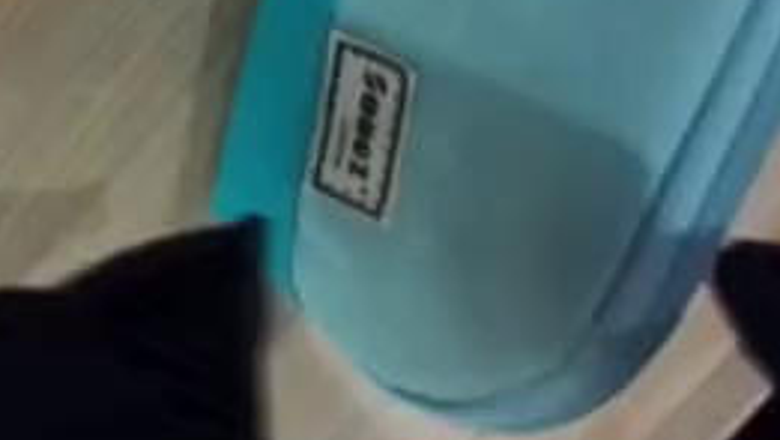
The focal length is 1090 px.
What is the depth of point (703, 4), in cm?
18.3
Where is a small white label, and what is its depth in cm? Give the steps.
Location: (366, 76)
Edge pixels: (346, 204), (374, 48)
Apparent size = sqrt((374 - 346)^2 + (204 - 48)^2) = 158 px
Physical size: about 3.1 cm
Distance from the camera = focal length * physical size / apparent size = 1090 * 3.1 / 158 = 21.4 cm
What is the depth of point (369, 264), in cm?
21.7
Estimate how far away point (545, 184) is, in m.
0.197
